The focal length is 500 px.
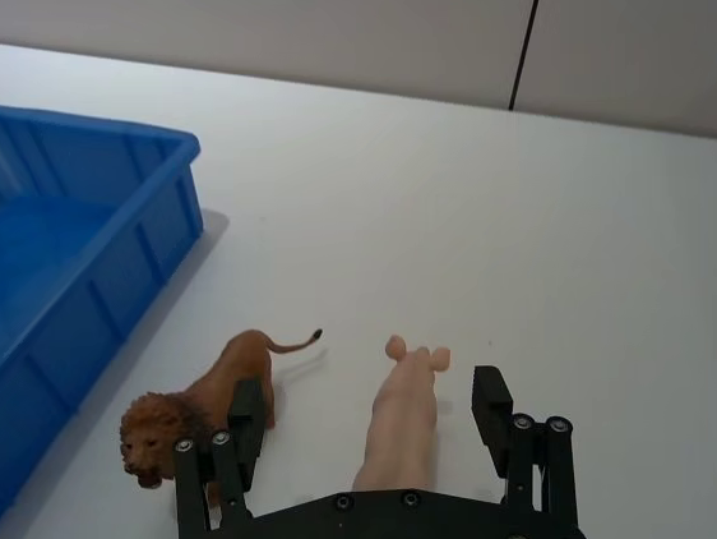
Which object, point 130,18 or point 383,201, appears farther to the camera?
point 130,18

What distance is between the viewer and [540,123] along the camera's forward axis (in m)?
0.476

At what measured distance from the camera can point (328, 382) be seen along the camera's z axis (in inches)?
10.89

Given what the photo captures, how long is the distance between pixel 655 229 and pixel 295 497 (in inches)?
12.30

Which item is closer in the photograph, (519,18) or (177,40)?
(519,18)

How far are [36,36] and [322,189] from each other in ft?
1.491

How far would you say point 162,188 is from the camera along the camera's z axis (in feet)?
0.945

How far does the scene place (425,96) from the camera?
0.520 meters

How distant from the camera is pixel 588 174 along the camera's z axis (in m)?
0.418

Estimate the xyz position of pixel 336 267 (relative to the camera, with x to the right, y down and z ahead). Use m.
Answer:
(-0.015, -0.001, 0.338)

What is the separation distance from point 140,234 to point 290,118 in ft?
0.785

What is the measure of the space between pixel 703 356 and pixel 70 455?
345 millimetres

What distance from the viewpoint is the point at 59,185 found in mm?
373

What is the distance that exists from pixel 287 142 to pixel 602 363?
1.014 feet

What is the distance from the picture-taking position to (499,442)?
151 mm

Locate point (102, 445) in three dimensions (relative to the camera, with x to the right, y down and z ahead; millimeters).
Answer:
(-127, 87, 248)

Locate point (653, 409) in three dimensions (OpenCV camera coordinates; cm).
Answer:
(15.7, 7.4, 26.8)

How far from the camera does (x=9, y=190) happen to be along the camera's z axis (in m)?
0.375

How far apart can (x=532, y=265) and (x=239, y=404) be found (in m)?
0.243

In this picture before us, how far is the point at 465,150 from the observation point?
443 mm

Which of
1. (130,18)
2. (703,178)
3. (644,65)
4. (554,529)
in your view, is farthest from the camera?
(130,18)

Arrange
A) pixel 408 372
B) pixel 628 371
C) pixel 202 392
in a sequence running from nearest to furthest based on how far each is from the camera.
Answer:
pixel 202 392 < pixel 408 372 < pixel 628 371

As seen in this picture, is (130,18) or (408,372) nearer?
(408,372)
